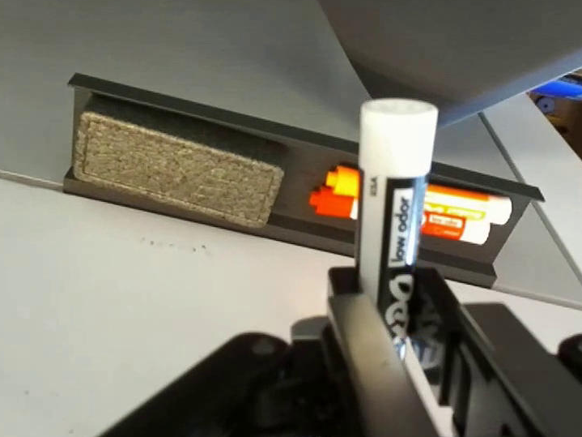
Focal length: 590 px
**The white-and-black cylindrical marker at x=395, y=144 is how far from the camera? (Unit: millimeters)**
approx. 135 mm

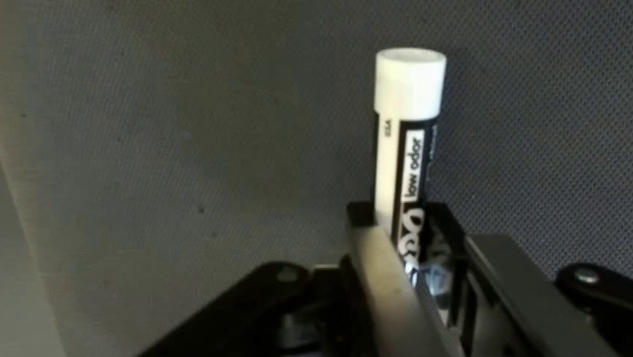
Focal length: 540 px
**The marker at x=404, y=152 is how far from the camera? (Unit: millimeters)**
approx. 143 mm

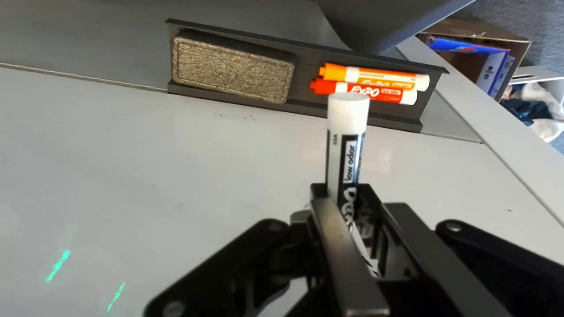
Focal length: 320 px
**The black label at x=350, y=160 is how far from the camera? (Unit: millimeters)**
approx. 142 mm

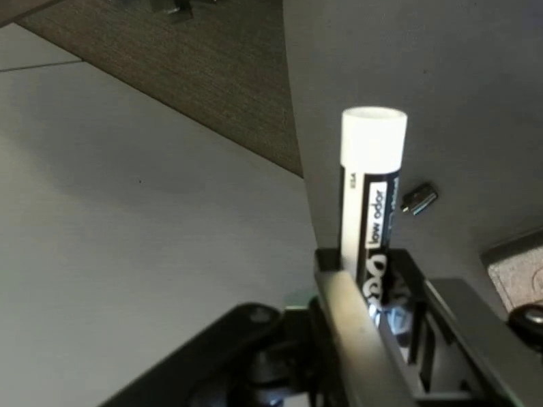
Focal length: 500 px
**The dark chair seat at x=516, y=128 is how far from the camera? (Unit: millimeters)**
approx. 365 mm

